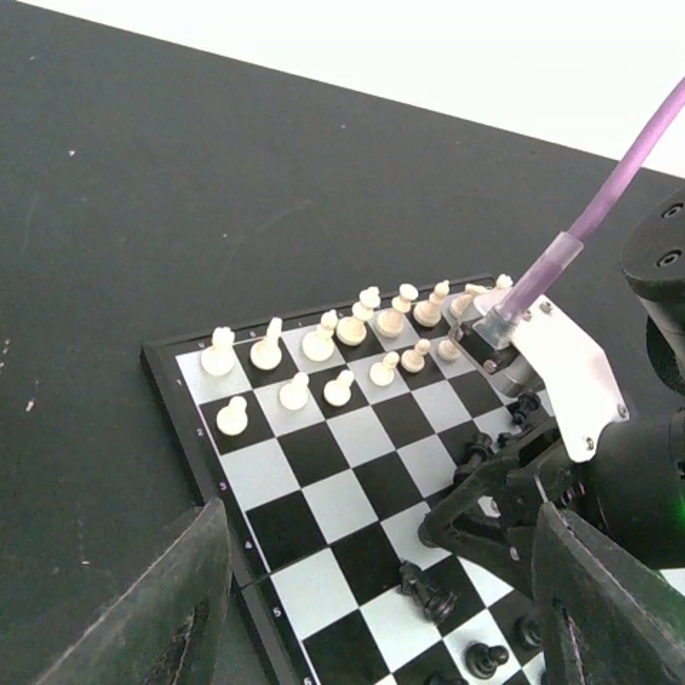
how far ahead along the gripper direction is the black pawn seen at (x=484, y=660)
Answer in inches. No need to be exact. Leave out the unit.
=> 4
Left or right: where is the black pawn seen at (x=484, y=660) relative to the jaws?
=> right
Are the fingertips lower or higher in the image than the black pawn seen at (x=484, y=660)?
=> higher
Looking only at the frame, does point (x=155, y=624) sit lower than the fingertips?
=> yes
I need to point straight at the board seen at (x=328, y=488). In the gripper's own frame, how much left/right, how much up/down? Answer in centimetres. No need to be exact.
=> left: 3 and down: 12
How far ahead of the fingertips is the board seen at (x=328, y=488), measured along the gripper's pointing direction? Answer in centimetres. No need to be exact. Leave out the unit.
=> 16
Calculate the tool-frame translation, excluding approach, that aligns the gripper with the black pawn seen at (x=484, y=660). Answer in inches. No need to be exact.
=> right: 2 and down: 7
